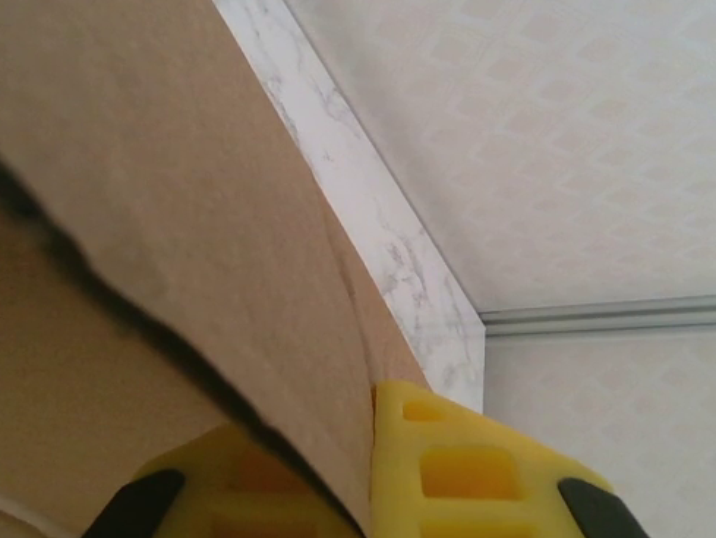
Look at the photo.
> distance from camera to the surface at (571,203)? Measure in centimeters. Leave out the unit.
58.5
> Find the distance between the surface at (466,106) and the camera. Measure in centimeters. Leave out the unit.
48.9
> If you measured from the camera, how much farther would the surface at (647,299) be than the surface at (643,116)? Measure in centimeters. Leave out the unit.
27.4
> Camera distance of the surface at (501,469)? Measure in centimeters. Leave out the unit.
6.9
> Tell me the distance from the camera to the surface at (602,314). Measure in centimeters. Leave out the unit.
76.5
